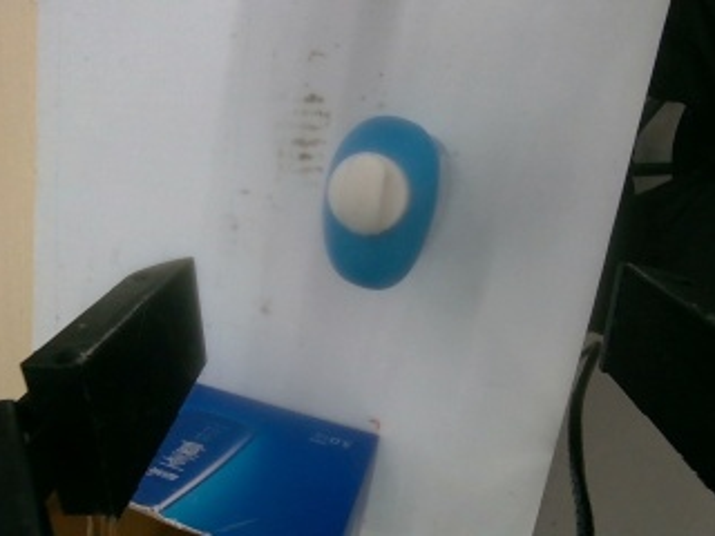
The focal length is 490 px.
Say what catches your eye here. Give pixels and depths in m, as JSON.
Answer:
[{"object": "white cap", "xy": [367, 193], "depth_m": 0.193}]

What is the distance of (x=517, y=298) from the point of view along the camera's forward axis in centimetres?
37.6

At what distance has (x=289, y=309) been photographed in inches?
16.50

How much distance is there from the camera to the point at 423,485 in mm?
419

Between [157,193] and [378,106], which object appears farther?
[157,193]

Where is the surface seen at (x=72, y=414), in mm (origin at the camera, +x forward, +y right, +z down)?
(67, -40, 20)

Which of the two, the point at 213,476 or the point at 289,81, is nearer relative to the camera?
the point at 213,476

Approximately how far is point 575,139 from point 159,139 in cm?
33.7

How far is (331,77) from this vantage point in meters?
0.379

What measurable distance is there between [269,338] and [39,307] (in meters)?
0.247

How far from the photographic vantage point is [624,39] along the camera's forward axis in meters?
0.332

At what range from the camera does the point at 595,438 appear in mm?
1042

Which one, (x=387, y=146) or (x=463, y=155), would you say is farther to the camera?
(x=463, y=155)

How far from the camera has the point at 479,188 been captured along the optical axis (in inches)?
14.53

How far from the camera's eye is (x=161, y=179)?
42.6 centimetres

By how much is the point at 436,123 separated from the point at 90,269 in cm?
34.5

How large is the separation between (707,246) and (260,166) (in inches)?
16.08

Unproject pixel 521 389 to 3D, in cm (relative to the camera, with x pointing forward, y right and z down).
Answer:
(38.7, 13.1, 9.7)
